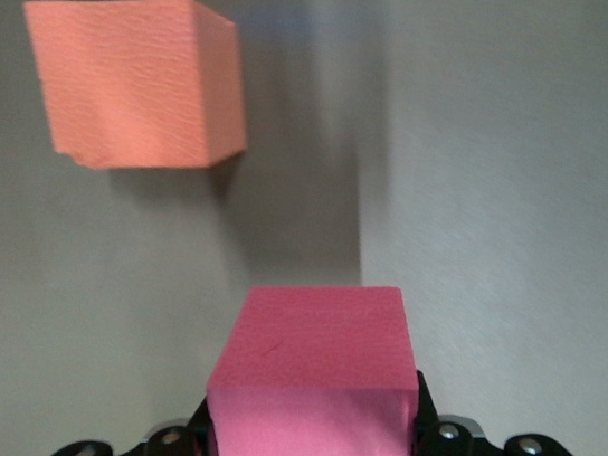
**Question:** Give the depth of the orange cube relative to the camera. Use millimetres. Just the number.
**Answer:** 158

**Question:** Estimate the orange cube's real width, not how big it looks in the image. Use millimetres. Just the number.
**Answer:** 80

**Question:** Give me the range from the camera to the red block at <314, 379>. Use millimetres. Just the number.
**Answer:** 117

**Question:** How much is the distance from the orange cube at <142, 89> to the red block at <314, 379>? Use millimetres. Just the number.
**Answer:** 121

